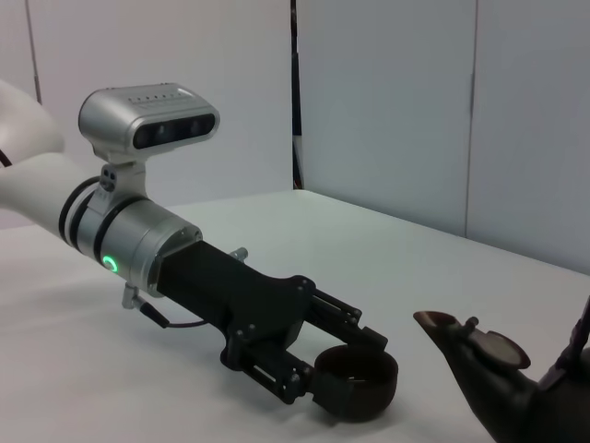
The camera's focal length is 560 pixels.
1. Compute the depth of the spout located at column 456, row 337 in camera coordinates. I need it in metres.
0.246
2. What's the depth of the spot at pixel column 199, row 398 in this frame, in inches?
14.5
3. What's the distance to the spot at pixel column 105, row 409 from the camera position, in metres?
0.357
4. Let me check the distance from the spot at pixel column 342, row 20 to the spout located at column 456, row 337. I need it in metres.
0.704
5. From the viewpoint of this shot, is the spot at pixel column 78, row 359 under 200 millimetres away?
No.
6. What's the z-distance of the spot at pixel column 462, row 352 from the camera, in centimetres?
24.5
